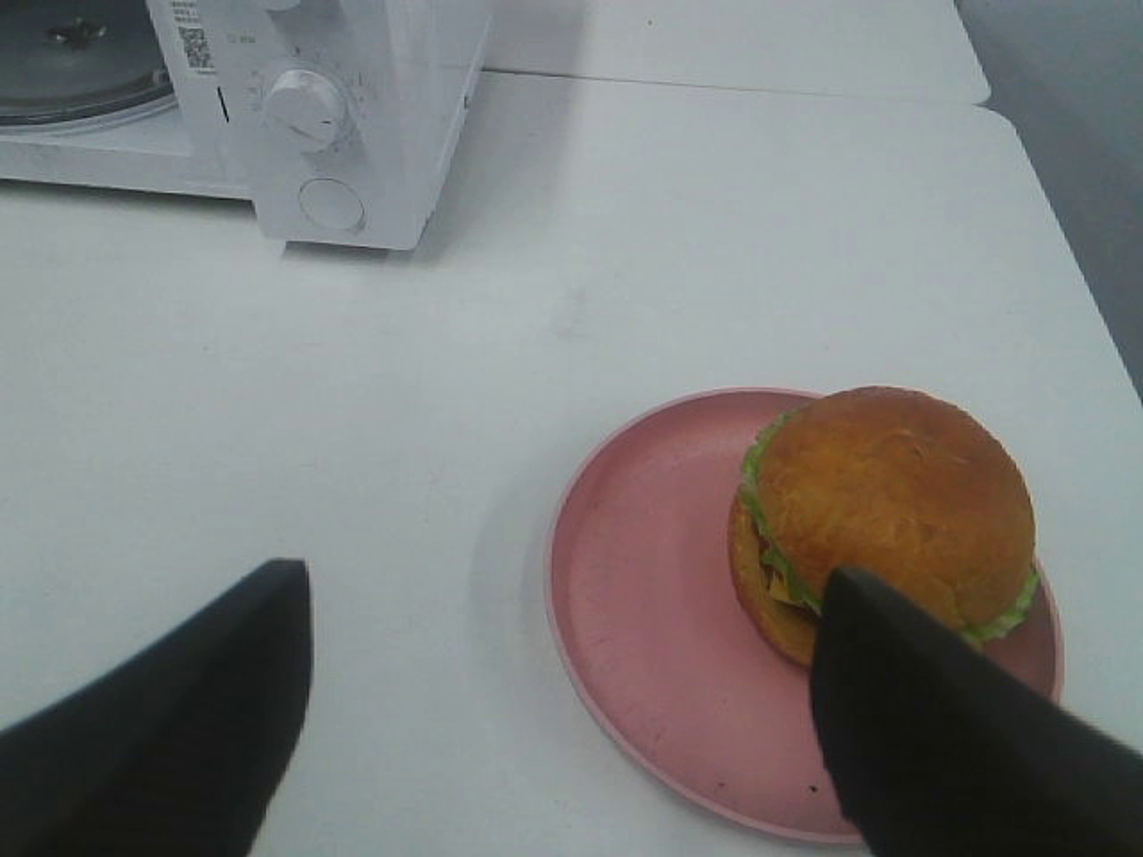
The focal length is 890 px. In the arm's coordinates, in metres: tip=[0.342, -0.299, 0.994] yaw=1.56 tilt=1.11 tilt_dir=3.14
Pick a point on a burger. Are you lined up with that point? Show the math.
Burger: pixel (888, 520)
Spot straight below the gripper: below the image
Error right in the image ≈ 0.111 m
Error up in the image ≈ 0.117 m
Image right, in the arm's axes = (cos(yaw), sin(yaw)) = (cos(1.56), sin(1.56)) = (0.011, 1.000)
Image up, in the arm's axes = (-sin(yaw), cos(yaw)) = (-1.000, 0.011)
Move = error right × image right + error up × image up = 0.111 × (0.011, 1.000) + 0.117 × (-1.000, 0.011) = (-0.116, 0.112) m
New position = tip + move = (0.342, -0.299) + (-0.116, 0.112) = (0.226, -0.187) m
Length of the move = √((-0.116)² + 0.112²) = 0.161 m
Lined up (within 0.02 m)? 0.161 ≥ 0.02, so no
